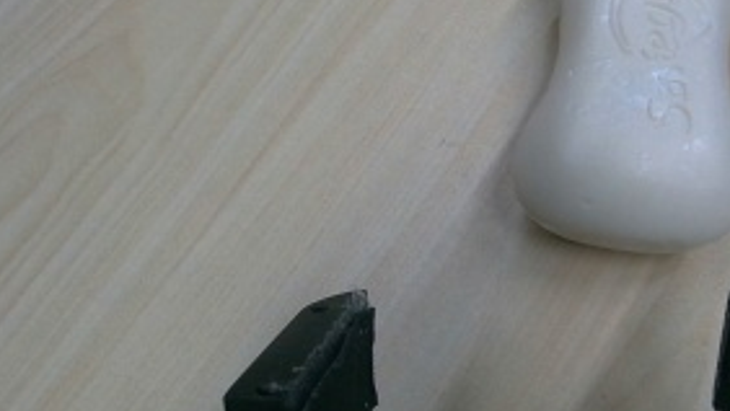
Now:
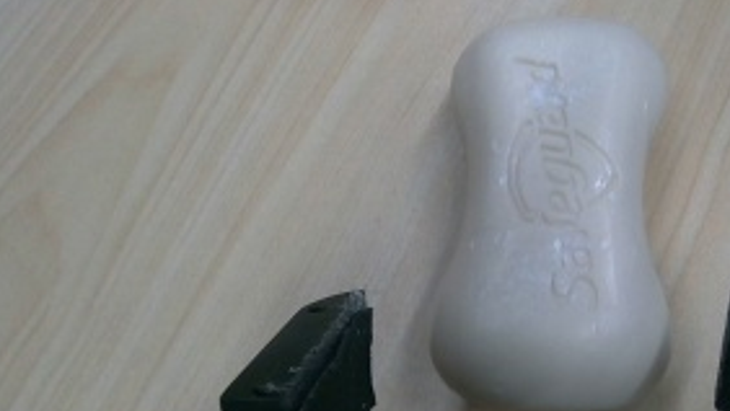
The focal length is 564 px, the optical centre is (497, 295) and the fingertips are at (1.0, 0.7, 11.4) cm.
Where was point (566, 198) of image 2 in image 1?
[665, 38]
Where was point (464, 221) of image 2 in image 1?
[558, 59]
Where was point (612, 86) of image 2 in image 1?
out of view
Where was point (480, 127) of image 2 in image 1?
out of view
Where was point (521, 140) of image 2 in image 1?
out of view
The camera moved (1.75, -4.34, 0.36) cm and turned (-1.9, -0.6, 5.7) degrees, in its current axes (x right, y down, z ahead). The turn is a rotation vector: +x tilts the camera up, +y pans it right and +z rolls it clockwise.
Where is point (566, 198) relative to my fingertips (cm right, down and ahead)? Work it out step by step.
In image 1: (665, 38)
Lens distortion: small
Corrected for the turn = (665, 38) rotated by (1.9, 0.6, -5.7) degrees = (646, -2)
Disparity in y = -2 − 198 = -200 px
Pixels from centre = -2 − 295 = -297 px
Depth = (focal length × move down − pixels from centre × move ahead) / disparity = (564 × (-4.34) − (-297) × 0.36) / (-200) = (-2447.76 − (-106.92)) / (-200) = -2340.84 / (-200) = 11.7 cm
Right of the camera = (x − centre x) × depth / focal length = (566 − 497) × 11.7 / 564 = 1.4 cm
Down from the camera = (y − centre y) × depth / focal length = (198 − 295) × 11.7 / 564 = -2.0 cm
From the fingertips = (right, down, depth) − fingertips = (1.4, -2.0, 11.7) − (1.0, 0.7, 11.4) = (0.4, -2.7, 0.3) cm
If I closed now, would that point be between the fingertips? no
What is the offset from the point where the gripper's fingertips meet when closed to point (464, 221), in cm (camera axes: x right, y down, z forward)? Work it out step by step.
In image 1: (558, 59)
Lens distortion: small
Corrected for the turn = (558, 59) rotated by (1.9, 0.6, -5.7) degrees = (540, 31)
Disparity in y = 31 − 221 = -190 px
Pixels from centre = 31 − 295 = -264 px
Depth = (focal length × move down − pixels from centre × move ahead) / disparity = (564 × (-4.34) − (-264) × 0.36) / (-190) = (-2447.76 − (-95.04)) / (-190) = -2352.72 / (-190) = 12.4 cm
Right of the camera = (x − centre x) × depth / focal length = (464 − 497) × 12.4 / 564 = -0.7 cm
Down from the camera = (y − centre y) × depth / focal length = (221 − 295) × 12.4 / 564 = -1.6 cm
From the fingertips = (right, down, depth) − fingertips = (-0.7, -1.6, 12.4) − (1.0, 0.7, 11.4) = (-1.7, -2.3, 1.0) cm
If I closed now, would that point be between the fingertips? no
